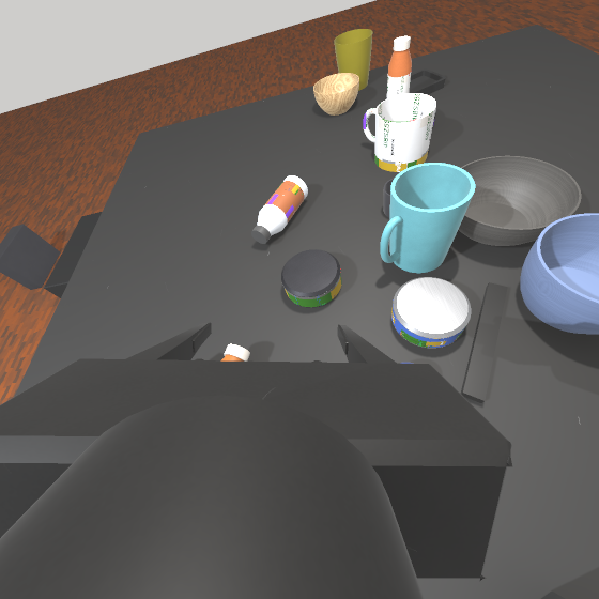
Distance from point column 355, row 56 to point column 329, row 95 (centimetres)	14
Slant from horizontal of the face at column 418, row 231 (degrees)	87
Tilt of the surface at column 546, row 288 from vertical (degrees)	2
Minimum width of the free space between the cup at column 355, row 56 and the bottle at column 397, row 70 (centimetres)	13
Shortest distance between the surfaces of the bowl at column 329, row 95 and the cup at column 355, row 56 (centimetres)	3
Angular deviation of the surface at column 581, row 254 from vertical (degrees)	17
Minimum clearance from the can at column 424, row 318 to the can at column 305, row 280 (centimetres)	8
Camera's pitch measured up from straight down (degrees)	35
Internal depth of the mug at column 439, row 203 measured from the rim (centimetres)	11
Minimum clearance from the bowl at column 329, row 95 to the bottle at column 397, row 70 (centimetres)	7
